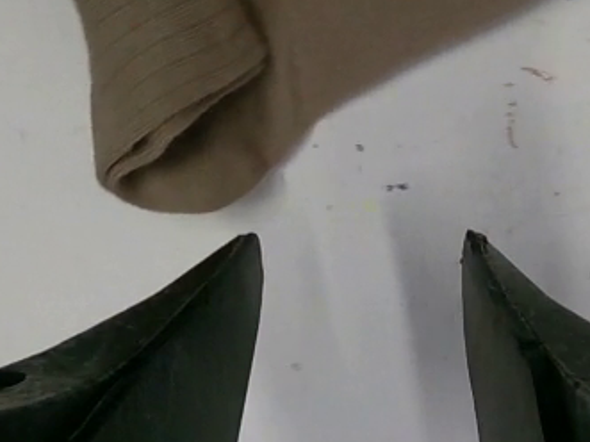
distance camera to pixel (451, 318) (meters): 0.219
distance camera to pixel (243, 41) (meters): 0.181
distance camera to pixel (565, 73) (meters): 0.179
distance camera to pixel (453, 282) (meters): 0.214
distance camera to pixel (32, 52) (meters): 0.222
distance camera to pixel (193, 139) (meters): 0.193
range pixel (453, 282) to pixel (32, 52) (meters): 0.147
